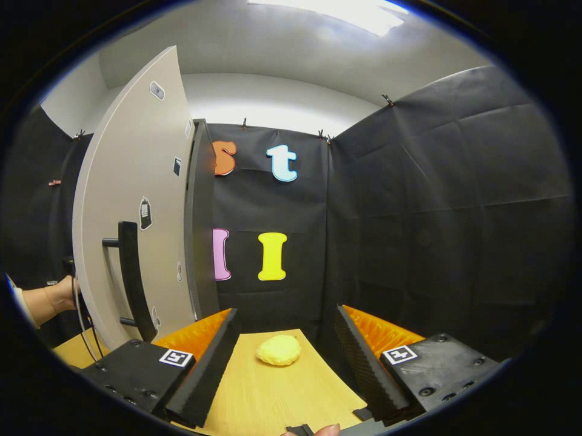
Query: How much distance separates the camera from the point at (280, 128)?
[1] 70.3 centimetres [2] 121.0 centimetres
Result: 2
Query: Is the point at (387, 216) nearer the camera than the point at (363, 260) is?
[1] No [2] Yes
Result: 2
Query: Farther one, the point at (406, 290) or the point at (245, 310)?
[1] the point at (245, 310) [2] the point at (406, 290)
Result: 1
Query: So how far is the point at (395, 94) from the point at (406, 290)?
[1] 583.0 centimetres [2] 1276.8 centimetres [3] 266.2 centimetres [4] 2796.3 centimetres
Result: 3
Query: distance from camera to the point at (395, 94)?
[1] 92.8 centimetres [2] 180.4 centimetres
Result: 2
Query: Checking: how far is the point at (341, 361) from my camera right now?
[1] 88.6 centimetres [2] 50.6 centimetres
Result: 1
